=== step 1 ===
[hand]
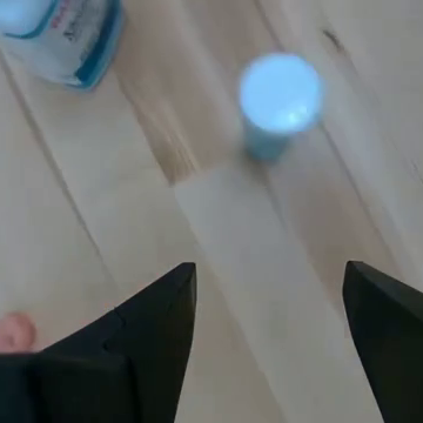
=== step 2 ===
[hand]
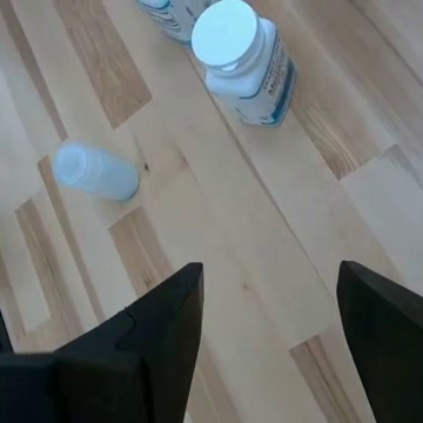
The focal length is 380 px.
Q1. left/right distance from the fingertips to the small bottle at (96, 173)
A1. It's 11.2 cm to the left.

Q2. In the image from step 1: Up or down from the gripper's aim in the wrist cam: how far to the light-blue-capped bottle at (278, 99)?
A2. Looks like 4.8 cm up.

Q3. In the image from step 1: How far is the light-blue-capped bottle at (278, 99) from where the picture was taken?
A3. Roughly 12.1 cm from the viewpoint.

